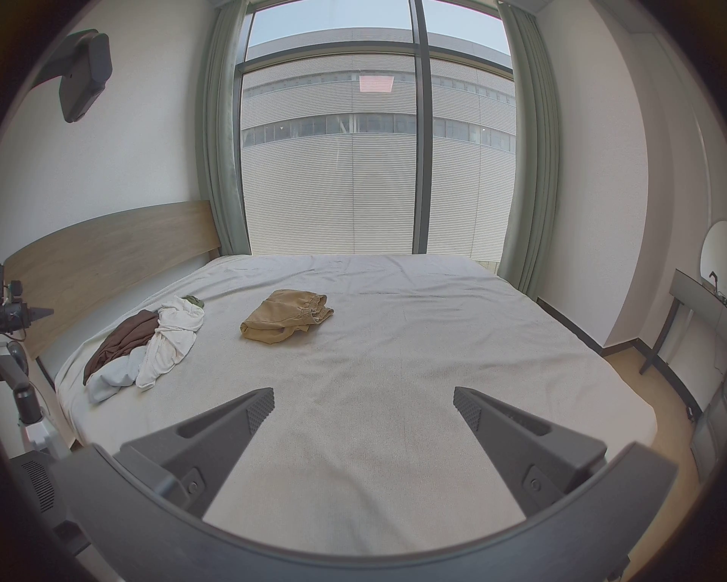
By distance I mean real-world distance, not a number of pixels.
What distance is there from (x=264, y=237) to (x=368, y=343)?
141.6 centimetres

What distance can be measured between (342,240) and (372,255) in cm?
32.2

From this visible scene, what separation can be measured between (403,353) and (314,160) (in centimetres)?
145.5

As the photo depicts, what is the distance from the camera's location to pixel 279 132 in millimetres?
1172

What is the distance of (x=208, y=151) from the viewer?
101.6cm

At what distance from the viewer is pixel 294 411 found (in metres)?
0.326

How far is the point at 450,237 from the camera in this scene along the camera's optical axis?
137.1 cm

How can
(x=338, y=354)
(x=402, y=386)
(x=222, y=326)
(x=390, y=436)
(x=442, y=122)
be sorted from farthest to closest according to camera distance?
(x=442, y=122) → (x=222, y=326) → (x=338, y=354) → (x=402, y=386) → (x=390, y=436)

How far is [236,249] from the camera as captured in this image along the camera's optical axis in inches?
54.37

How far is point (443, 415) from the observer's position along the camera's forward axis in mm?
309

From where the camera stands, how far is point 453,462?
23.0 centimetres

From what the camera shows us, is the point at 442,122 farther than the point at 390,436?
Yes

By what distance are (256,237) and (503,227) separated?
6.548 feet

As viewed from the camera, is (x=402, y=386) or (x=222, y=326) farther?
(x=222, y=326)

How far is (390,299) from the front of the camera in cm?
74.3

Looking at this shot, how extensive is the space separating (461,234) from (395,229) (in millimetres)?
502

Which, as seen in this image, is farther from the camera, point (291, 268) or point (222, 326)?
point (291, 268)

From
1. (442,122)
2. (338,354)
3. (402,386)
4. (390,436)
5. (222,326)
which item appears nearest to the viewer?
(390,436)

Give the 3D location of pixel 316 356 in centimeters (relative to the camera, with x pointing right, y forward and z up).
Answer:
(-11.4, 46.5, -16.0)

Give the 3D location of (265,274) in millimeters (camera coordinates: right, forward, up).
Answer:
(-530, 998, 91)

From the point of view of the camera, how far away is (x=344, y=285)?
0.861 metres

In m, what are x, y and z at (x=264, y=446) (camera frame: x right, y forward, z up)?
(-0.165, 0.256, -0.260)

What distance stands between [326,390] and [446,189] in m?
1.438
